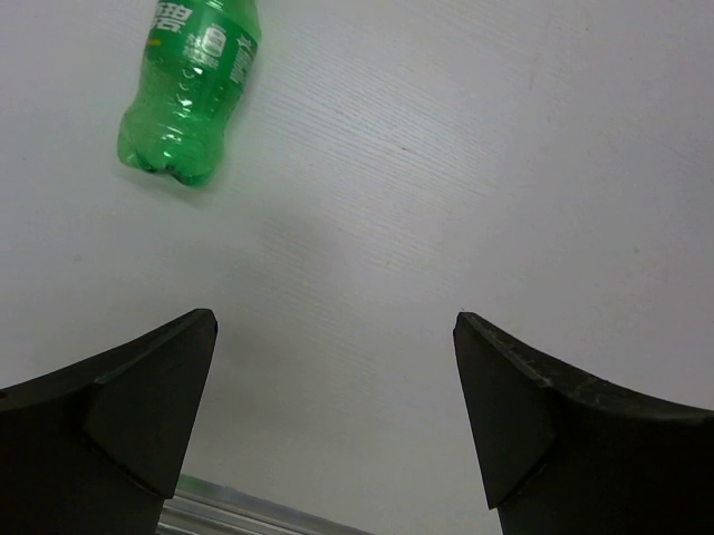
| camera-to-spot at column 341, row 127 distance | 0.314 m |
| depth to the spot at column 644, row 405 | 0.069 m |
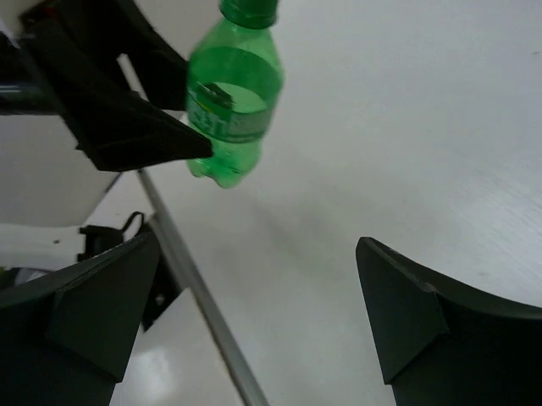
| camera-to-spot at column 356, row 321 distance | 0.397 m |
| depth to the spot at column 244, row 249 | 0.529 m |
